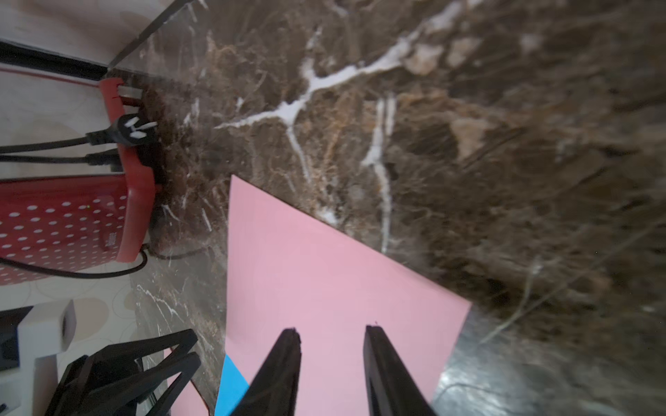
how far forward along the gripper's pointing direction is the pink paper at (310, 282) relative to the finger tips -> 5.6 centimeters forward.
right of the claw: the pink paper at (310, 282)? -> no
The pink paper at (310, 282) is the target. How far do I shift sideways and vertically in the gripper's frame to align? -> 1.4 centimeters left; 2.3 centimeters down.
